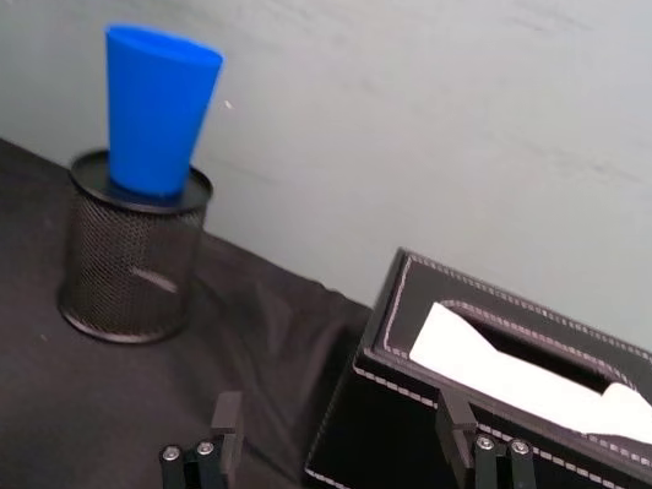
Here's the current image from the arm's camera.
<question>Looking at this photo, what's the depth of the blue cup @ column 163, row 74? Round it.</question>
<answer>Depth: 24 centimeters.</answer>
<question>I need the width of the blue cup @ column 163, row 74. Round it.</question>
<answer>Approximately 5 centimeters.</answer>
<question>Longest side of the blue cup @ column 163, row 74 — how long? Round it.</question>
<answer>around 9 centimeters</answer>
